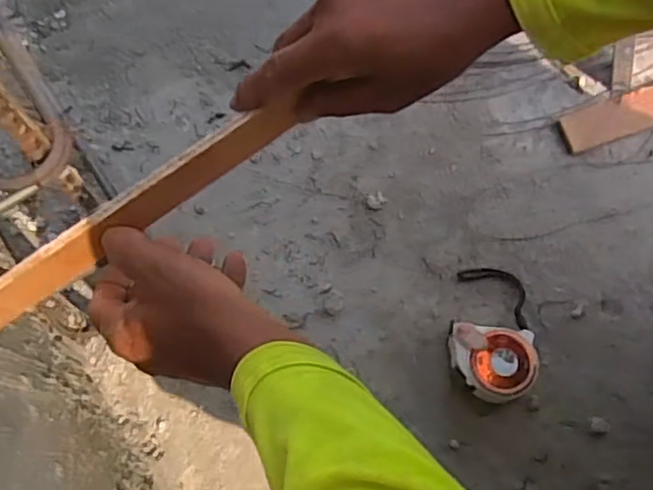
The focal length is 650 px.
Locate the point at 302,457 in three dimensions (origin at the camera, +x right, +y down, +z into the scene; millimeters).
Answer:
(-9, 84, 256)

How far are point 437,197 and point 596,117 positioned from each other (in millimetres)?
186

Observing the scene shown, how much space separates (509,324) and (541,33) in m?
0.32

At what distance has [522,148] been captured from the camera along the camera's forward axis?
2.188 feet

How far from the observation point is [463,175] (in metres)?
0.66

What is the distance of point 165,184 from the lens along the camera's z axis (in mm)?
386

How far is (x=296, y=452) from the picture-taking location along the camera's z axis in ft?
0.85

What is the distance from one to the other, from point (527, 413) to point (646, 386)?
0.385 feet

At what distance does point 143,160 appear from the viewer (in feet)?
2.13

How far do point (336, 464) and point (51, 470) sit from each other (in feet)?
0.68

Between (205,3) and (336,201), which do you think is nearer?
(336,201)

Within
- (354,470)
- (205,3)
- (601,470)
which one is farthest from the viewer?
(205,3)

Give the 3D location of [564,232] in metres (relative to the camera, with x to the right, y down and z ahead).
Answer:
(0.236, -0.012, 0.642)

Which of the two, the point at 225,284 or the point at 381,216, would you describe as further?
the point at 381,216

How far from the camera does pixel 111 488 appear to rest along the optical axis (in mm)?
450

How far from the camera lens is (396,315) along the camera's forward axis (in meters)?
0.61

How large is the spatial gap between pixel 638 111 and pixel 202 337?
0.54 m

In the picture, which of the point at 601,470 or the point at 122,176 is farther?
the point at 122,176

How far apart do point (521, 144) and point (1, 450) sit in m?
0.54

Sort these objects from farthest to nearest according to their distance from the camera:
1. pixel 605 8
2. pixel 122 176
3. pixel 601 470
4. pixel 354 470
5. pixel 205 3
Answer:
pixel 205 3, pixel 122 176, pixel 601 470, pixel 605 8, pixel 354 470

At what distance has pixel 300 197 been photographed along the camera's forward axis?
2.118 feet

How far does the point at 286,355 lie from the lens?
0.30 m

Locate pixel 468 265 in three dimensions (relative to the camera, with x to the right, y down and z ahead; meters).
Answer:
(0.137, 0.020, 0.627)
